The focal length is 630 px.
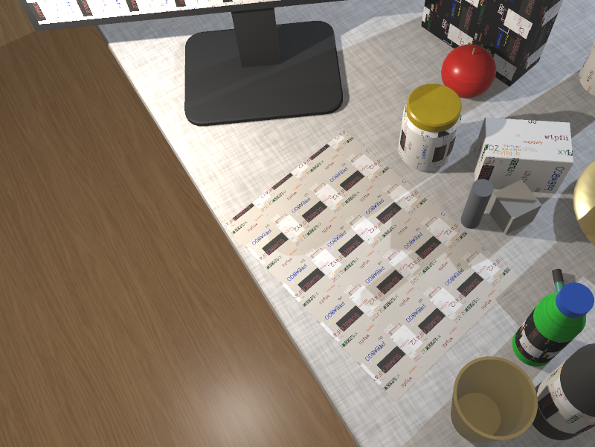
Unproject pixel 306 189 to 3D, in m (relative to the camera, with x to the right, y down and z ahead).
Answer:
(0.012, -0.043, 0.811)

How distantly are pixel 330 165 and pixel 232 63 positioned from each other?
22.0cm

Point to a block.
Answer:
[513,206]

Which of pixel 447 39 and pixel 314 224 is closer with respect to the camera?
pixel 314 224

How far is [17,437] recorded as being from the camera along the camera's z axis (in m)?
1.299

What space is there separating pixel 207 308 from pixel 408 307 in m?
0.760

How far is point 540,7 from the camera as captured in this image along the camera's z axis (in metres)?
0.749

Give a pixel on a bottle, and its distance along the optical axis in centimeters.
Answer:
(552,324), 59.5 centimeters

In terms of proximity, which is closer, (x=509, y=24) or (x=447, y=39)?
(x=509, y=24)

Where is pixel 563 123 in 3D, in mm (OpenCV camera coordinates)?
(317, -119, 753)

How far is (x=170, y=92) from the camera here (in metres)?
0.901

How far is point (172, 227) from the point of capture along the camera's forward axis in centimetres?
151.1

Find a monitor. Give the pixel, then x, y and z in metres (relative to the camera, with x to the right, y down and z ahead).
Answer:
(219, 61), at (-0.113, -0.233, 0.909)

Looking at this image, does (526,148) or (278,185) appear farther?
(278,185)

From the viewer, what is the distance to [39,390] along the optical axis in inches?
52.87

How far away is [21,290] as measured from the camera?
145.6 centimetres

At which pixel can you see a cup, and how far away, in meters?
(492, 400), 0.671 meters

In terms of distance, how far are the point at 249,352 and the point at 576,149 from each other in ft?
2.631

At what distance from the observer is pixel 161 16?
2.610 feet

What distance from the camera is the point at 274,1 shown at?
0.788 meters

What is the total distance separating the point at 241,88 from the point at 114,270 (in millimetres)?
739
